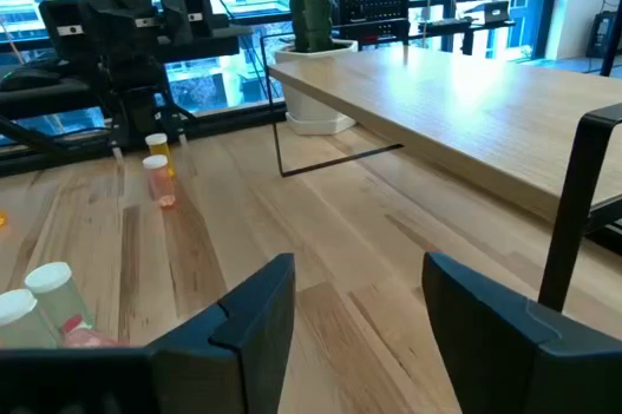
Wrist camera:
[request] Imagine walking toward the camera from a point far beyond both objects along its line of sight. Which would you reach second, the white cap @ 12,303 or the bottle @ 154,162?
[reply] the white cap
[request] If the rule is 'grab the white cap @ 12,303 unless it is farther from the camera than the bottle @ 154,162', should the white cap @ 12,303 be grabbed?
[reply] yes
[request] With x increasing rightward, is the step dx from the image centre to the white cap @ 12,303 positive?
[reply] no
